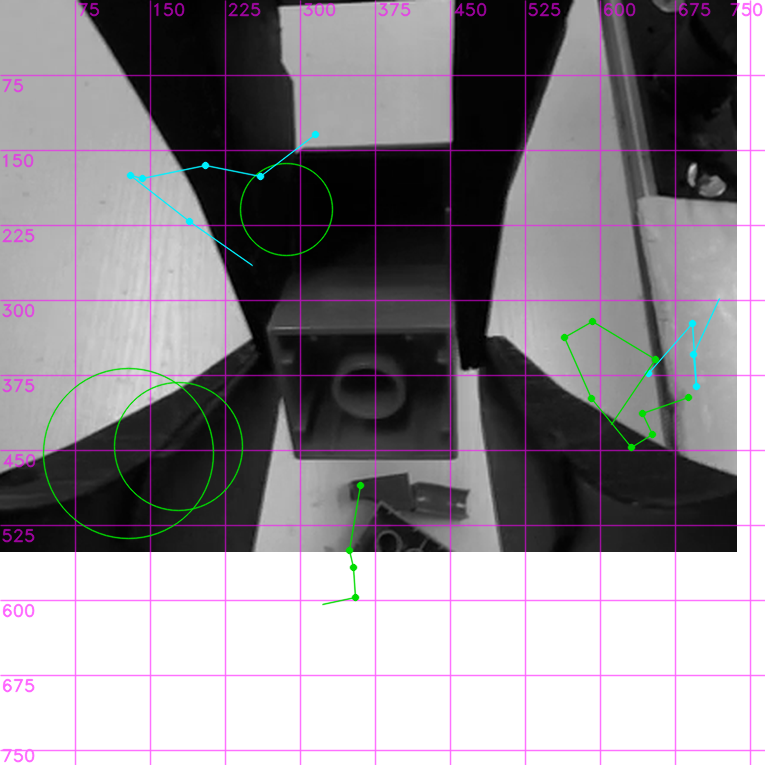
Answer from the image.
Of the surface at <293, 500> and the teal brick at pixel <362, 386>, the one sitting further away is the surface at <293, 500>.
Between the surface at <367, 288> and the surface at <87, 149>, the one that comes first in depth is the surface at <367, 288>.
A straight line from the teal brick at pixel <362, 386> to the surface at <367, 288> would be 1.9 cm long.
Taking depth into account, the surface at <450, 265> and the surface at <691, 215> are 41.2 cm apart.
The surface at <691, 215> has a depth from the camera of 47.6 cm.
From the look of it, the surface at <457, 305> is 12.0 cm from the camera.
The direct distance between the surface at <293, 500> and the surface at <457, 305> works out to 28.1 cm.
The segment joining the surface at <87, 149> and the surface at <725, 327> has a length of 43.3 cm.
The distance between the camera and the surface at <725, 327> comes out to 44.7 cm.
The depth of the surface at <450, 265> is 12.8 cm.
